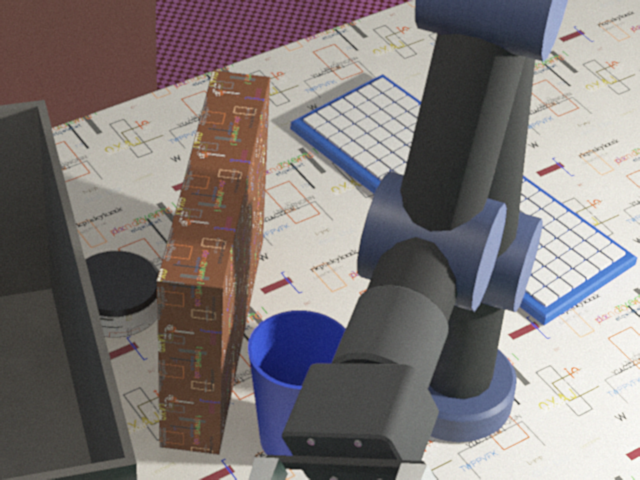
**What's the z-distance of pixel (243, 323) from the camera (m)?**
About 1.55m.

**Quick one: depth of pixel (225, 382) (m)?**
About 1.44m.

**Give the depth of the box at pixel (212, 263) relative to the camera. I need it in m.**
About 1.35m.

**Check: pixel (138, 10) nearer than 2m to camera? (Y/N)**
N.

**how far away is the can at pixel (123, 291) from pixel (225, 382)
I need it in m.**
About 0.16m.

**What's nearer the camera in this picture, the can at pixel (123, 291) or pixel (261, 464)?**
Pixel (261, 464).

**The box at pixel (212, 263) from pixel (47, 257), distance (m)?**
About 0.27m.

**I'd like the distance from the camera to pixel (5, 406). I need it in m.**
About 1.49m.

